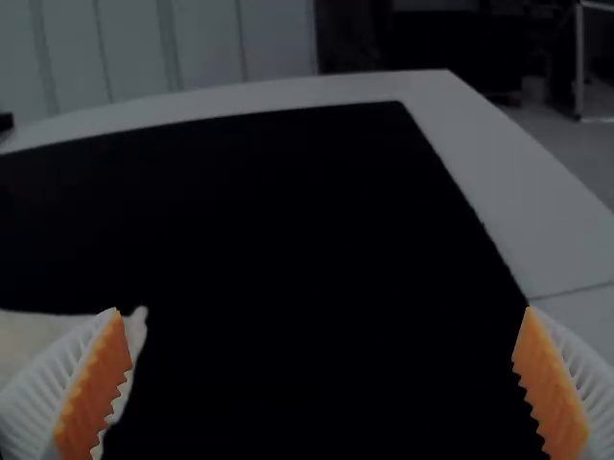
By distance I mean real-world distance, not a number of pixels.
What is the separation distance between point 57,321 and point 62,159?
44.4cm

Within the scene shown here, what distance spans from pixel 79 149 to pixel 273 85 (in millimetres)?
433

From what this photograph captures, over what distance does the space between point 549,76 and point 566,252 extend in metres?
3.12

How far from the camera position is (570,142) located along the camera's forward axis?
8.595ft

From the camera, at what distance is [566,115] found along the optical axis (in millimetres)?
3013

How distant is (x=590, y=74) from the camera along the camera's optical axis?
354.0cm

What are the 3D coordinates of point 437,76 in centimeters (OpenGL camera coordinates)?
(26.4, 34.9, -105.8)

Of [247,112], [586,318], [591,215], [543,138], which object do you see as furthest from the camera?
[543,138]

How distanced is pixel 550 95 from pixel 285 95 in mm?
2830

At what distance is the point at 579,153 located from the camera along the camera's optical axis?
248.8 centimetres

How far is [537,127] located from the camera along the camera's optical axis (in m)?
2.82

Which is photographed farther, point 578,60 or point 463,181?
point 578,60

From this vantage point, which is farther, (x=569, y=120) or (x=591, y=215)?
(x=569, y=120)

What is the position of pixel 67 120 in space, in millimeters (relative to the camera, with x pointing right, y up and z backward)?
(-541, 263, -1020)

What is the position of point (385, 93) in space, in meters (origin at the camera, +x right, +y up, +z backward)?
(0.133, 0.274, -0.953)

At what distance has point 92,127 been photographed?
0.94 metres

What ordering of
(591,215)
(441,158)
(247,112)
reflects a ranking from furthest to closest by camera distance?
(247,112)
(441,158)
(591,215)

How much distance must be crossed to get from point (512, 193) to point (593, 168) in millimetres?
2144

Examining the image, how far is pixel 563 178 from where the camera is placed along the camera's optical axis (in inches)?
24.33

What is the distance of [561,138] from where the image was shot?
267.5 cm

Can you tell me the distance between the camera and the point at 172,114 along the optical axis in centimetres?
93.8

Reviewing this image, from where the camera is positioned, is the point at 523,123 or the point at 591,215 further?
the point at 523,123

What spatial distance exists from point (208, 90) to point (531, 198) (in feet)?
2.40
